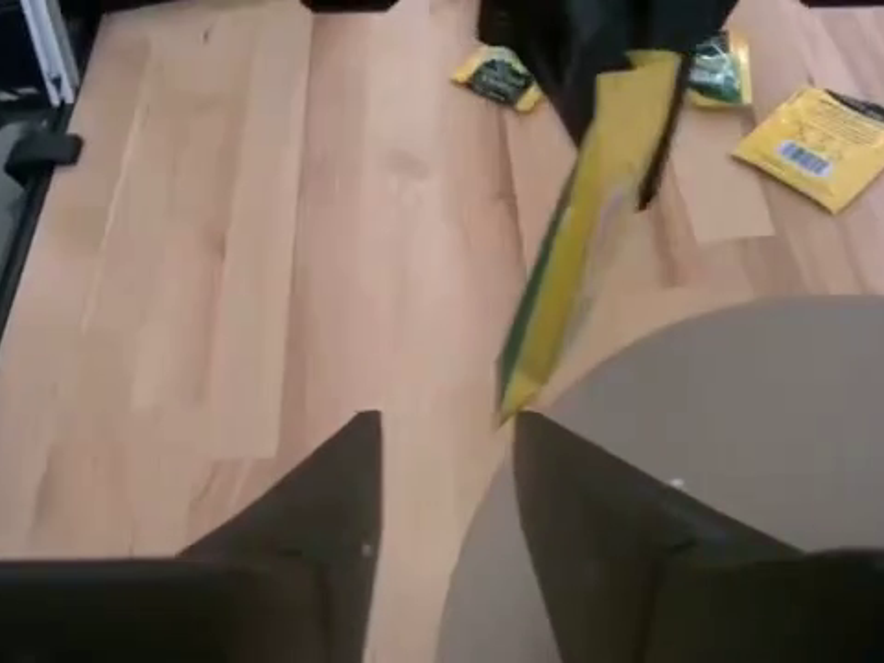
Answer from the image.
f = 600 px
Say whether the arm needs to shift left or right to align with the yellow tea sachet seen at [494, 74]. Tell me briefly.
Looks like right.
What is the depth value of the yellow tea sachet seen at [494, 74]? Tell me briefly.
Maybe 0.405 m.
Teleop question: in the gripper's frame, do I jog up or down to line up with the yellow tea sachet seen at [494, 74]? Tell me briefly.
Move the gripper up.
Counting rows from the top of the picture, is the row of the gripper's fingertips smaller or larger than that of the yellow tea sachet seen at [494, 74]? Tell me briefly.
The row number is larger for the gripper's fingertips.
